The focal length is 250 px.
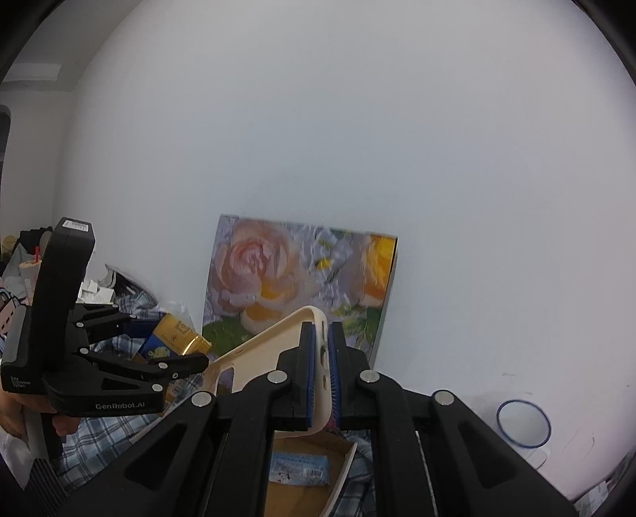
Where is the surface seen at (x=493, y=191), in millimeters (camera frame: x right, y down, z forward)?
(245, -103, 264)

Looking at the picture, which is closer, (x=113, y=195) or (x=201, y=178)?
(x=201, y=178)

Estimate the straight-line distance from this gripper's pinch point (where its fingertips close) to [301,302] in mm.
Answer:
208

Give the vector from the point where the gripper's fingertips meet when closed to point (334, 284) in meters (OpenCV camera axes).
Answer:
(0.021, -0.011, 0.192)

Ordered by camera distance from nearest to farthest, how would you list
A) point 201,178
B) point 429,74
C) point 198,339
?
1. point 198,339
2. point 429,74
3. point 201,178

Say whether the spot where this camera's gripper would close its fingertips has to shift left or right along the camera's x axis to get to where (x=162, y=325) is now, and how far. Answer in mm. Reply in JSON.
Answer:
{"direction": "left", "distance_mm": 145}

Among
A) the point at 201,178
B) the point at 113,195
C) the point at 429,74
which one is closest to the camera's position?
the point at 429,74

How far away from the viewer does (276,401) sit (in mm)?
72

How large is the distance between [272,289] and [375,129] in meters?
0.28

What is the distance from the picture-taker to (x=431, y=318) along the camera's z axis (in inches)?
12.85

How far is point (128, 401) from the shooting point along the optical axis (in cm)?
9.2

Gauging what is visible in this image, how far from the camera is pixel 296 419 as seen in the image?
65mm

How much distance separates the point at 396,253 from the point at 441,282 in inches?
3.16

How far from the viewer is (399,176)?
1.007ft

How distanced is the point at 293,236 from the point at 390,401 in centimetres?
29.9

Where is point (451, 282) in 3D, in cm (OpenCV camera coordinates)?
(19.0, 2.5, 30.8)

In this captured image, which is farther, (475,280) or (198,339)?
(475,280)

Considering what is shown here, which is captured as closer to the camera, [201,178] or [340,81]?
[340,81]

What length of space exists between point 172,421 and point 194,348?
0.14 meters

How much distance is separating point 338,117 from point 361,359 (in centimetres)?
34.4

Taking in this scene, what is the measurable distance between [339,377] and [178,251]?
0.50 metres

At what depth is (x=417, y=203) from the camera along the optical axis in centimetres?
30.5

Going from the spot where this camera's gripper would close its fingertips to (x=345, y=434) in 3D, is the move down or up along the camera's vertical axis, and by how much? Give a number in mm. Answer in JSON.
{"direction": "down", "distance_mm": 206}

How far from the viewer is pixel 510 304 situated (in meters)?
0.28

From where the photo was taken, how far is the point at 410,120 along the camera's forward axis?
28.5cm

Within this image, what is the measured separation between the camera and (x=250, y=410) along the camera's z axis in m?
0.06

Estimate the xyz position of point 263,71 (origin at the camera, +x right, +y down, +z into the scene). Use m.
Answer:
(-0.100, -0.360, 0.341)
